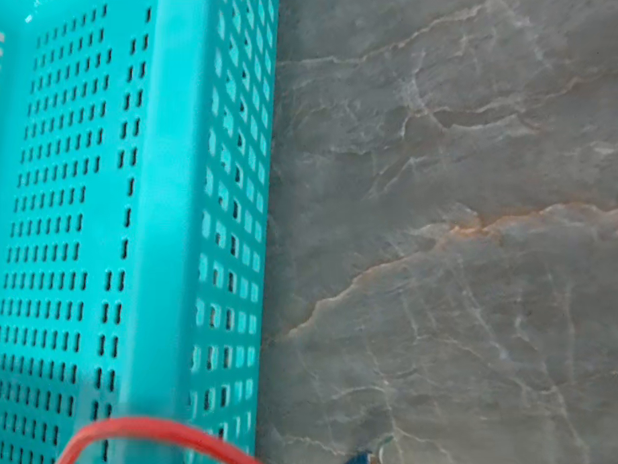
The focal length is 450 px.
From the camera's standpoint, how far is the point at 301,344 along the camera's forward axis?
173mm

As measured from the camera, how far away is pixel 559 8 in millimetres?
170

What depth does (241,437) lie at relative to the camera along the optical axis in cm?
14.6

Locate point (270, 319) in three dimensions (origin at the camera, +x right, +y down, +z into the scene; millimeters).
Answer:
(-16, 33, 180)

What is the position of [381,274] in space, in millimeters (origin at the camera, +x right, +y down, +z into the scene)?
(23, 15, 170)

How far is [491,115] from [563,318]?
0.209ft

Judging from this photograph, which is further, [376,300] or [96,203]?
[96,203]

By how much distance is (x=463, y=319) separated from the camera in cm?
15.8

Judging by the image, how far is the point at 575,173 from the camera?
0.158 meters

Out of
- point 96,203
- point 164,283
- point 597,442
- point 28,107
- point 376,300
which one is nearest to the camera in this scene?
point 164,283

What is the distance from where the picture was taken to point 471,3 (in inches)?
7.11

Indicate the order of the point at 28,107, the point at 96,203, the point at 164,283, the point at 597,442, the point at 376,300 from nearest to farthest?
the point at 164,283, the point at 597,442, the point at 376,300, the point at 96,203, the point at 28,107

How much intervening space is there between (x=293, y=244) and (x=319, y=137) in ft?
0.135

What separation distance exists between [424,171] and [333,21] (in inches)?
2.86

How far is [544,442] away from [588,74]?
0.337 ft

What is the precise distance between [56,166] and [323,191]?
168mm

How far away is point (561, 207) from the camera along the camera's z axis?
0.157m

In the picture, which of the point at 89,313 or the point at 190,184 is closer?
the point at 190,184

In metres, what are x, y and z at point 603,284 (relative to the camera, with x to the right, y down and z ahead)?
(0.079, 0.015, 0.149)

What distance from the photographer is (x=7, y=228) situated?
0.827 ft

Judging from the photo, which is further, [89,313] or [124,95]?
[124,95]

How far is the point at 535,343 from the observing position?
0.496 ft

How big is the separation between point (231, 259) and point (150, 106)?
0.056 m
